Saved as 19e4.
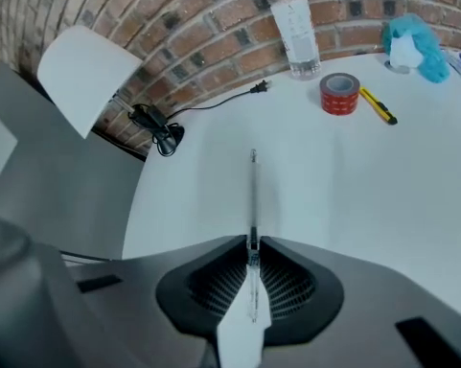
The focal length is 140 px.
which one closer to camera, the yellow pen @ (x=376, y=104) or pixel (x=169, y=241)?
the yellow pen @ (x=376, y=104)
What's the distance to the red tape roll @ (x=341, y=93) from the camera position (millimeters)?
142 millimeters
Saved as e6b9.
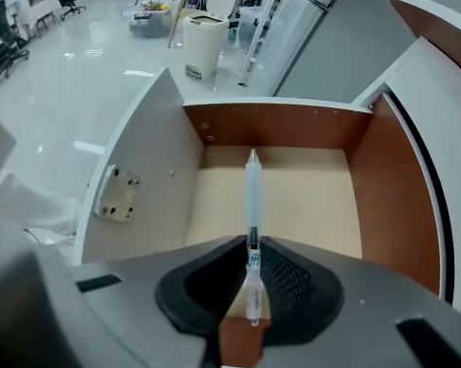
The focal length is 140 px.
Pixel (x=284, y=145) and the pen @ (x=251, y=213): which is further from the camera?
pixel (x=284, y=145)
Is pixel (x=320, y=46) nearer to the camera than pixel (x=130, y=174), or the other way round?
pixel (x=130, y=174)
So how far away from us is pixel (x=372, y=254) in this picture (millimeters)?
131 millimeters
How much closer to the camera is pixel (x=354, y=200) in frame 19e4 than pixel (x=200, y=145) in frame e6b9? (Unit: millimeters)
128 millimeters
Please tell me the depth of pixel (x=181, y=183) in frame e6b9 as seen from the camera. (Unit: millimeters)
217 millimeters
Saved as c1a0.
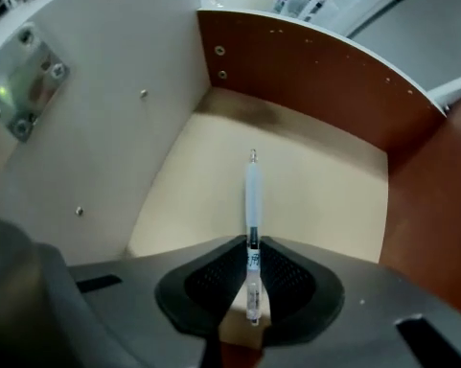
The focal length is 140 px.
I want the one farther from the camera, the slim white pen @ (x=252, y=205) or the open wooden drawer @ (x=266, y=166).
the open wooden drawer
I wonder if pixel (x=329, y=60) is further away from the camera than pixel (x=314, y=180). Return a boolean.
false
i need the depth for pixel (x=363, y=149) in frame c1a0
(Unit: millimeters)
133 millimeters
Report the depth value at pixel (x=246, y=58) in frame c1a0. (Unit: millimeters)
116 millimeters
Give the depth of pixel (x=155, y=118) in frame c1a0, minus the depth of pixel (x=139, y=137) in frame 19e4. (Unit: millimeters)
-504 millimeters
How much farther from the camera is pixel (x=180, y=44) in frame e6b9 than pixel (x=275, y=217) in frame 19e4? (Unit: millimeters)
852 millimeters
